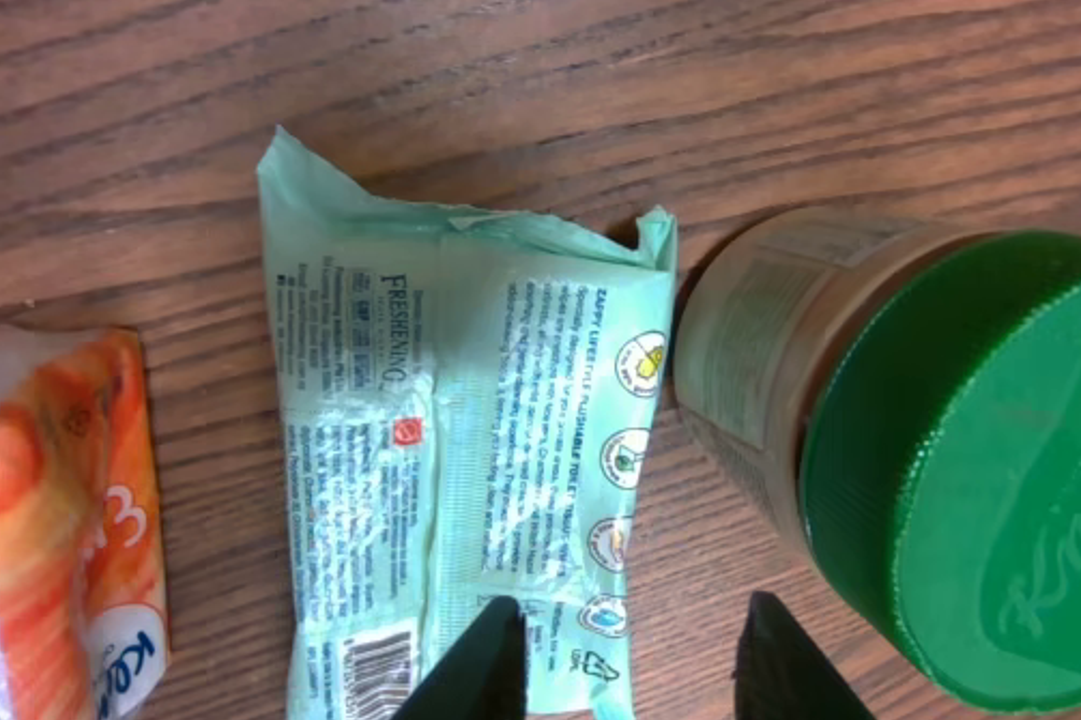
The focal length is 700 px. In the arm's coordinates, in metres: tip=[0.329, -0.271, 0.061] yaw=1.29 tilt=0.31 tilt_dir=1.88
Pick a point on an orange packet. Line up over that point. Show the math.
Orange packet: pixel (48, 570)
Going straight down, the gripper lands at: (558, 498)
Error right in the picture ≈ -0.076 m
Error up in the picture ≈ 0.006 m (measured in the arm's xy plane; from this camera angle, the point appears below the landing spot)
Picture right, in the arm's axes = (cos(yaw), sin(yaw)) = (cos(1.29), sin(1.29)) = (0.277, 0.961)
Picture up, in the arm's axes = (-sin(yaw), cos(yaw)) = (-0.961, 0.277)
Move = error right * picture right + error up * picture up = -0.076 * (0.277, 0.961) + 0.006 * (-0.961, 0.277) = (-0.027, -0.071) m
New position = tip + move = (0.329, -0.271) + (-0.027, -0.071) = (0.302, -0.342) m
Distance to move = sqrt((-0.027)^2 + (-0.071)^2) = 0.076 m
Lined up before the move (within 0.02 m)? 0.076 >= 0.02, so no
